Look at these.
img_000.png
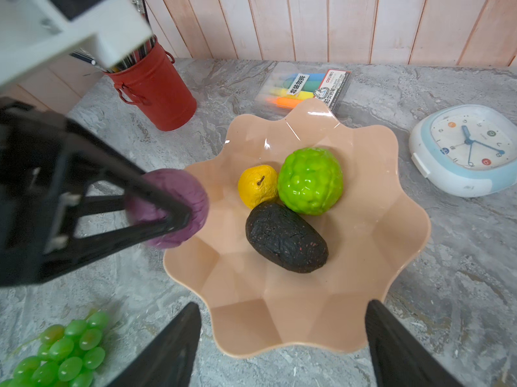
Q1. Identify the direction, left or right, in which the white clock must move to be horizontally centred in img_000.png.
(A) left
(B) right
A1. A

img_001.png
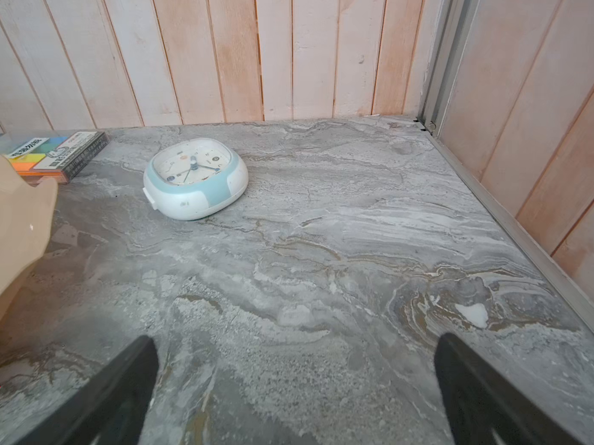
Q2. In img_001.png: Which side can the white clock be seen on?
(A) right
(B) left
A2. B

